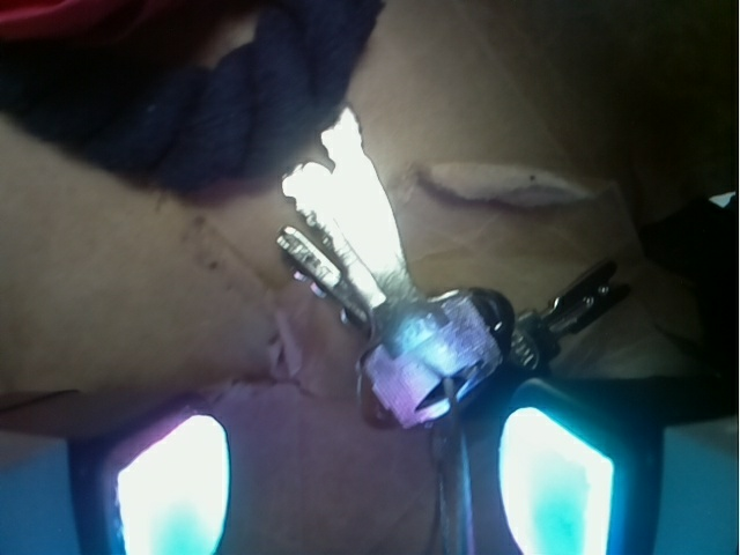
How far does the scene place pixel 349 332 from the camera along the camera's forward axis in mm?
77

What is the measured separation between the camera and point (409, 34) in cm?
6.8

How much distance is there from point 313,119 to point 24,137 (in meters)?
0.052

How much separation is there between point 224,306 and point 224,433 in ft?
0.087

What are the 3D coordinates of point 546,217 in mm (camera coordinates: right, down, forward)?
(39, -13, 75)

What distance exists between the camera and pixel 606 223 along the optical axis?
0.077 m

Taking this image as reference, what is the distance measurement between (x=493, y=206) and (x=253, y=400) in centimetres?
6.1

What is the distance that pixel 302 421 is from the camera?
80mm

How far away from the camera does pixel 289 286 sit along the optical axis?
7.4 cm

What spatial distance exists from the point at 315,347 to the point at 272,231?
2.5 centimetres

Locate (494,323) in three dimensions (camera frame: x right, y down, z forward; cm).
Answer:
(2.7, 0.8, 7.3)

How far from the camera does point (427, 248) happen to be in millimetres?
74

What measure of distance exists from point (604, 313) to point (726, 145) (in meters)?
0.042

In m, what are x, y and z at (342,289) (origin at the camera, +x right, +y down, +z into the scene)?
(-0.002, 0.001, 0.073)

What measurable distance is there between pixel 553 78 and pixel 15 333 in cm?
11.5

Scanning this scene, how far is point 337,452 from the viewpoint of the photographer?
8.3cm

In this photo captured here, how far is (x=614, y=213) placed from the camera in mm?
77

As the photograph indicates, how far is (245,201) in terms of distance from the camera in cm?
7.0
